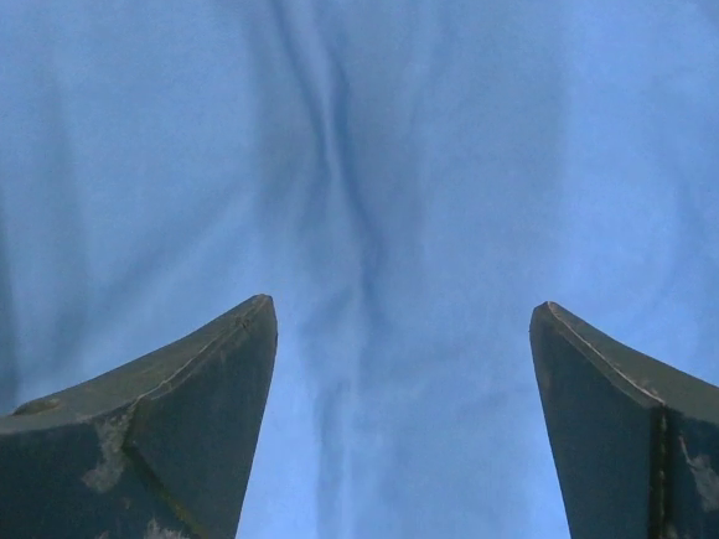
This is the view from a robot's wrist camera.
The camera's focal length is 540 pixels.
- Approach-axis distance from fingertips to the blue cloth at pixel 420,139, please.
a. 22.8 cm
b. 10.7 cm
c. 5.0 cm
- b
